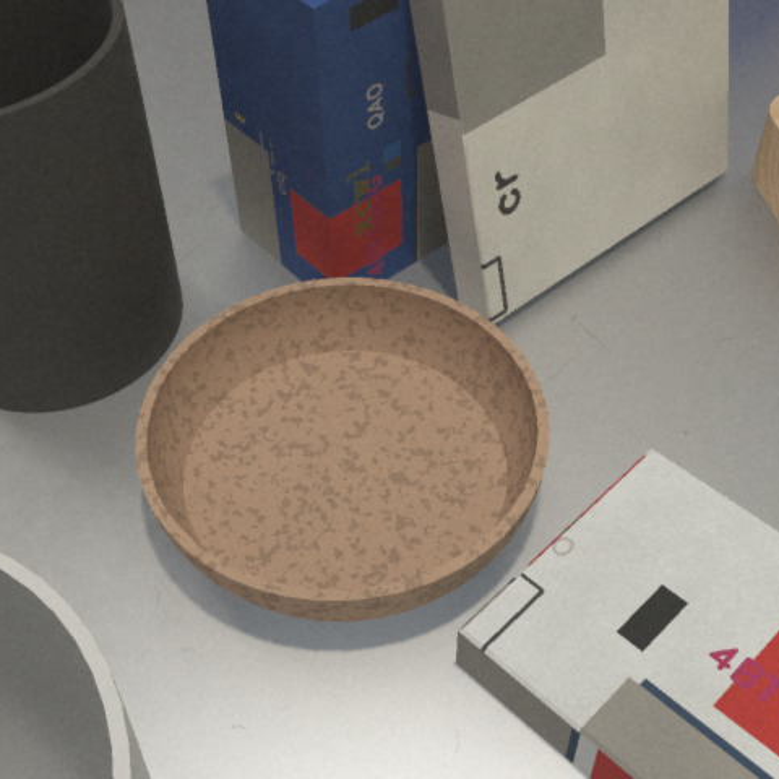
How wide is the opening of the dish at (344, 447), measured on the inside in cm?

8 cm.

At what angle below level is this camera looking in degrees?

49 degrees.

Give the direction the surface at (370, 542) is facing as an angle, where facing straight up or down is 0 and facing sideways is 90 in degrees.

0 degrees.

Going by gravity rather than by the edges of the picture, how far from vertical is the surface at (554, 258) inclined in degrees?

14 degrees.

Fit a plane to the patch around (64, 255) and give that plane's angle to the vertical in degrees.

1 degree.

